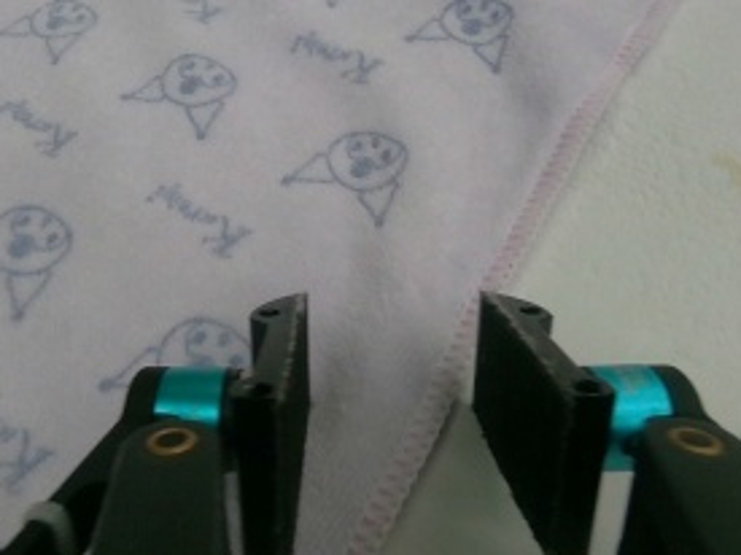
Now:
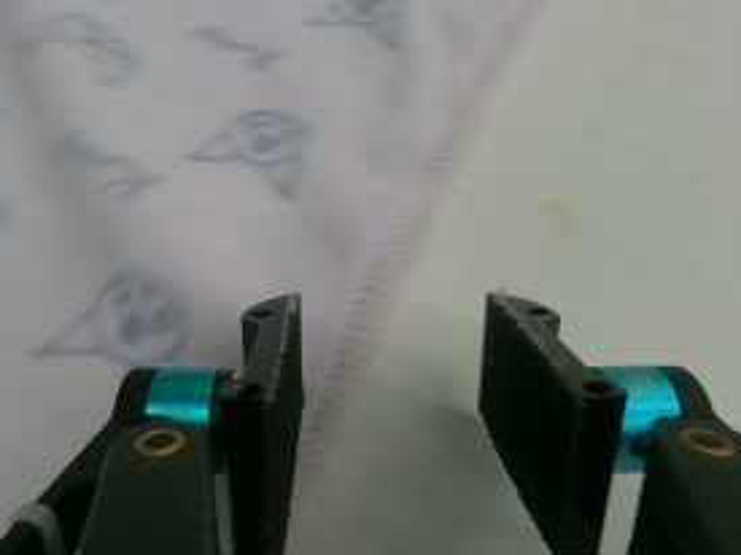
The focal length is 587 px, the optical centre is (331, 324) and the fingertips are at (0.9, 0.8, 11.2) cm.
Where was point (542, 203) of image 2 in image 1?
[713, 155]
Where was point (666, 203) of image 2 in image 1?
out of view
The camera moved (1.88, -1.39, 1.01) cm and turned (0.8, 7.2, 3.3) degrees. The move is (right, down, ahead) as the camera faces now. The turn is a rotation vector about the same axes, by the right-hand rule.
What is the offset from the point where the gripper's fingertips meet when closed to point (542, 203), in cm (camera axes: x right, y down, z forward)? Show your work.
Match in image 1: (713, 155)
Lens distortion: small
With the camera's turn undone = (713, 155) rotated by (-0.8, -7.2, -3.3) degrees = (605, 157)
Parallax in x = 605 − 542 = 63 px
Pixels from centre = 605 − 331 = 274 px
Depth = (focal length × move right − pixels from centre × move ahead) ÷ parallax = (587 × 1.88 − 274 × 1.01) ÷ 63 = (1103.56 − 276.74) ÷ 63 = 826.82 ÷ 63 = 13.1 cm
Right of the camera = (x − centre x) × depth ÷ focal length = (542 − 331) × 13.1 ÷ 587 = 4.7 cm
Down from the camera = (y − centre y) × depth ÷ focal length = (203 − 324) × 13.1 ÷ 587 = -2.7 cm
Offset = (right, down, depth) − fingertips = (4.7, -2.7, 13.1) − (0.9, 0.8, 11.2) = (3.8, -3.5, 1.9) cm
Between the fingers? no
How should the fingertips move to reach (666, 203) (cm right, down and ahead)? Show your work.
Match in image 1: out of view, so can't triangulate
Depth ≈ 14.0 cm
Right of the camera = (x − centre x) × depth ÷ focal length = (666 − 331) × 14.0 ÷ 587 = 8.0 cm
Down from the camera = (y − centre y) × depth ÷ focal length = (203 − 324) × 14.0 ÷ 587 = -2.9 cm
Offset = (right, down, depth) − fingertips = (8.0, -2.9, 14.0) − (0.9, 0.8, 11.2) = (7.1, -3.7, 2.8) cm
Between the fingers? no
